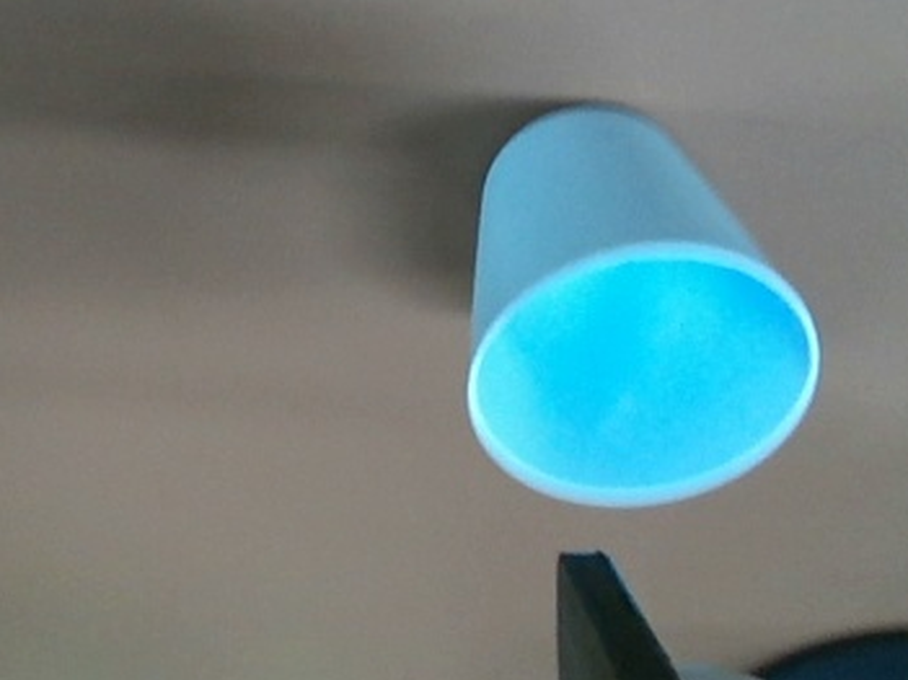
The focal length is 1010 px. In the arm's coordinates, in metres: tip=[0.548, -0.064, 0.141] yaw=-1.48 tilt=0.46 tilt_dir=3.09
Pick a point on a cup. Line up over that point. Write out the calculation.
Cup: pixel (645, 365)
Going straight down, the gripper lands at: (321, 134)
Gap right in the picture ≈ 0.088 m
Gap up in the picture ≈ -0.043 m
Picture right, in the arm's axes = (cos(yaw), sin(yaw)) = (cos(-1.48), sin(-1.48)) = (0.091, -0.996)
Picture up, in the arm's axes = (-sin(yaw), cos(yaw)) = (0.996, 0.091)
Move = gap right × picture right + gap up × picture up = 0.088 × (0.091, -0.996) + (-0.043) × (0.996, 0.091) = (-0.035, -0.092) m
Target = tip + move = (0.548, -0.064) + (-0.035, -0.092) = (0.513, -0.156) m
Length of the move = √((-0.035)² + (-0.092)²) = 0.098 m
Lined up before the move (within 0.02 m)? 0.098 ≥ 0.02, so no
